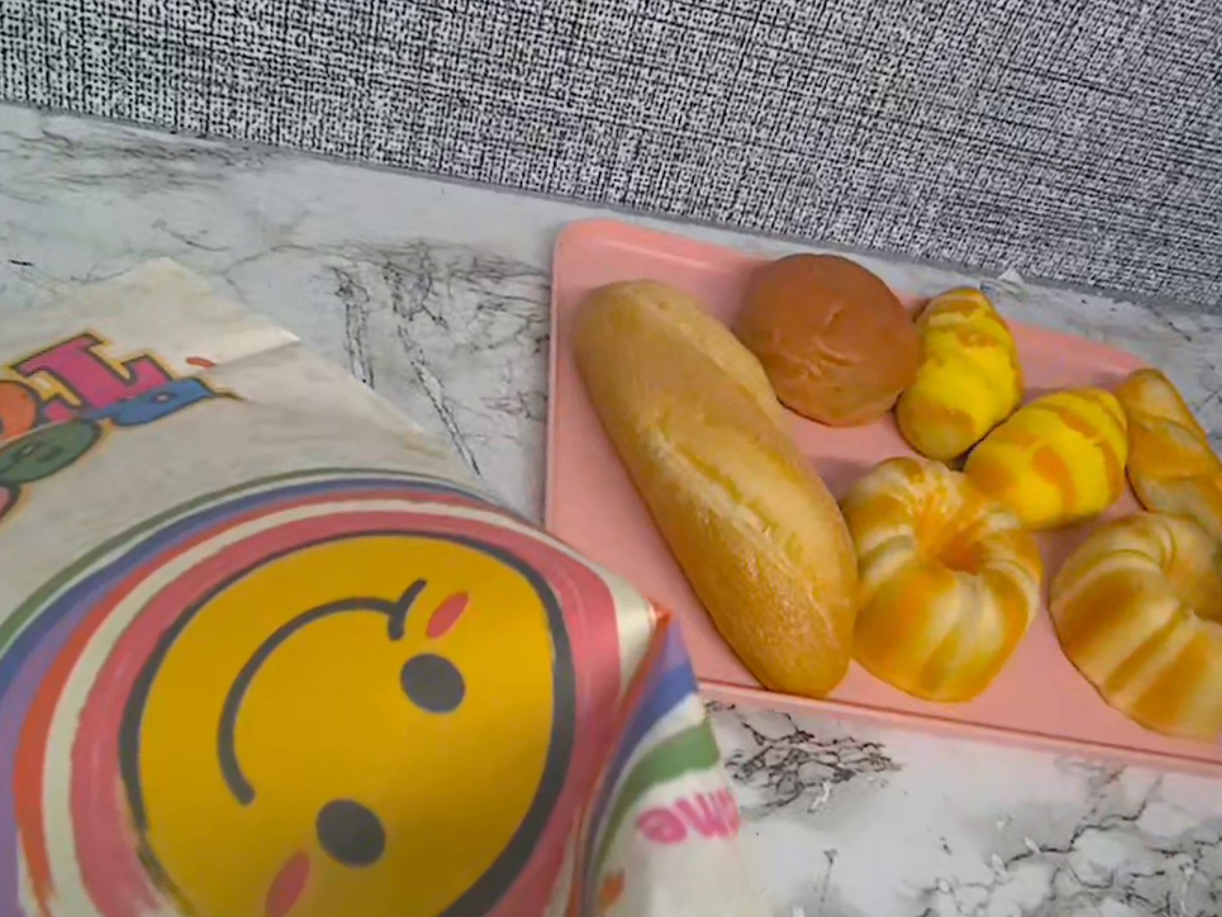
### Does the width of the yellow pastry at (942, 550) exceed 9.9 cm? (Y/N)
N

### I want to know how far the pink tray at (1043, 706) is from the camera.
41.8 cm

